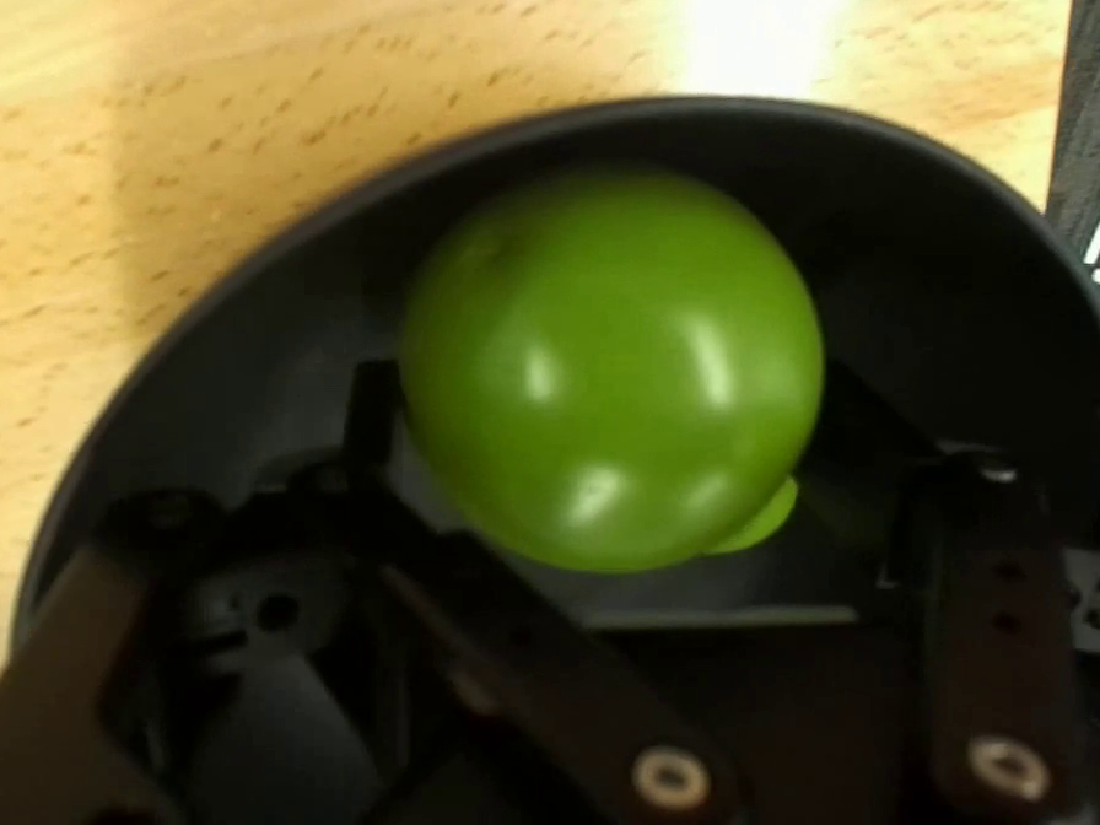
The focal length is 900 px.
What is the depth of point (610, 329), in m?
0.126
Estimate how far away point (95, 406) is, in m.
0.169
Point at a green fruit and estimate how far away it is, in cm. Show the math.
Pixel: (621, 346)
Edges: (611, 168), (611, 572)
Apparent size = 572 − 168 = 404 px
Physical size ≈ 6.2 cm
Distance = focal length × physical size ÷ apparent size = 900 × 6.2 ÷ 404 = 13.8 cm
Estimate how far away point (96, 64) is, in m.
0.145
